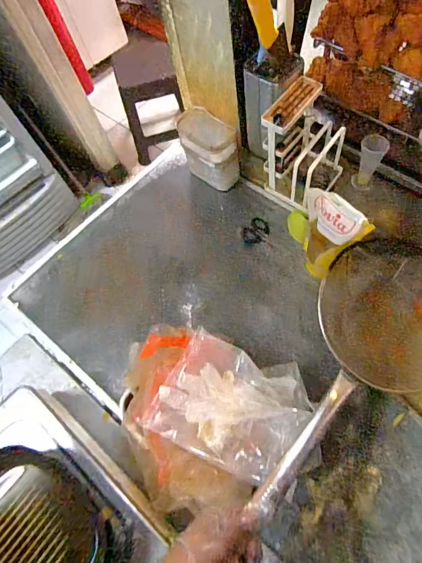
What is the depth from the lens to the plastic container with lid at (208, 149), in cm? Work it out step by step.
Edges: (197, 107), (225, 191)
Actual size parallel to the image plane: about 22.2 cm
Size in pixels = sqrt((225 - 197)^2 + (191 - 107)^2) = 89 px
Focal length: about 380 px
Depth = focal length * actual size / size in pixels = 380 * 22.2 / 89 = 94.8 cm
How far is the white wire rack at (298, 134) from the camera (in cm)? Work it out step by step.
Edges: (295, 80), (304, 209)
Actual size parallel to the image plane: about 26.6 cm
Size in pixels = sqrt((304 - 295)^2 + (209 - 80)^2) = 129 px
Depth = focal length * actual size / size in pixels = 380 * 26.6 / 129 = 78.4 cm
